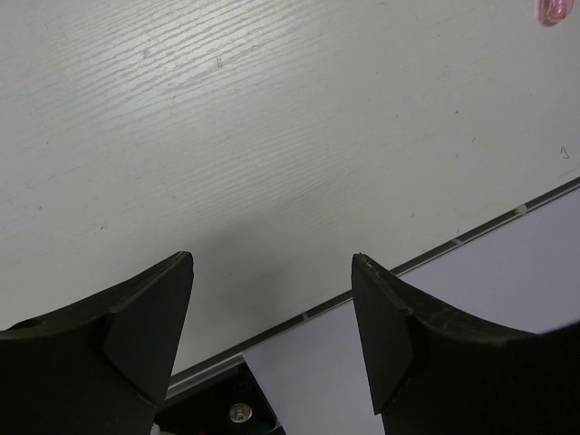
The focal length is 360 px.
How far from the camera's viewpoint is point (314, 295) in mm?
298

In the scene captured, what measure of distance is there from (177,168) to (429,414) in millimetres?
225

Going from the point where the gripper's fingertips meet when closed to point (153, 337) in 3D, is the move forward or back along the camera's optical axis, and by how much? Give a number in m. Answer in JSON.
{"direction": "back", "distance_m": 0.042}

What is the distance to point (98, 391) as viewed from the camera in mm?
77

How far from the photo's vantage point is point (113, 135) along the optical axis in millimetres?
242

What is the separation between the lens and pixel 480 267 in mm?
318

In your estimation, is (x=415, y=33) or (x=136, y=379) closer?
(x=136, y=379)

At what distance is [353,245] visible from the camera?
0.29 meters

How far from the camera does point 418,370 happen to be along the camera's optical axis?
0.244 feet

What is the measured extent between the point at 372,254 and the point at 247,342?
12.8cm

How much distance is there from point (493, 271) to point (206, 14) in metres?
0.32

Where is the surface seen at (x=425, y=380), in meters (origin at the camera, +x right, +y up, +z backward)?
(0.028, -0.032, -0.071)

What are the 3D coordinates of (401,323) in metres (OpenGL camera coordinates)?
(0.028, -0.024, -0.084)

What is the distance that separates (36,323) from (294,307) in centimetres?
23.5

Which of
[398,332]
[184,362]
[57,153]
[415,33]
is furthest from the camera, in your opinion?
[184,362]

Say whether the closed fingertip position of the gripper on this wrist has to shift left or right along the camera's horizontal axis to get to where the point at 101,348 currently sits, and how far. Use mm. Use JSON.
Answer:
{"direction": "left", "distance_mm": 35}

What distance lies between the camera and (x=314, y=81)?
257mm

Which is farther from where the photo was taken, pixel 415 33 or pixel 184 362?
pixel 184 362

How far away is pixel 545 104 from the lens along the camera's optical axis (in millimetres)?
294

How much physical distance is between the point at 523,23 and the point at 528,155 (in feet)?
0.34

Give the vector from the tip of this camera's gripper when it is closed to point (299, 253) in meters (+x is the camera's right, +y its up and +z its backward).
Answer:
(0.018, -0.009, -0.137)

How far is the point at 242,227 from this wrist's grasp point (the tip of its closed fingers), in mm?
127

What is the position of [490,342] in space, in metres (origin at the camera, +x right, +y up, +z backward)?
(0.029, -0.017, -0.049)

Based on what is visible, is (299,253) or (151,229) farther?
(299,253)

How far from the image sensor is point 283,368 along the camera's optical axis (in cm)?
30.6

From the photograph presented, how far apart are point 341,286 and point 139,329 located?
22.3 centimetres

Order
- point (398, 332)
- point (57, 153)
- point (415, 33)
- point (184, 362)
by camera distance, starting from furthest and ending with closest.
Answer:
point (184, 362) > point (415, 33) > point (57, 153) > point (398, 332)
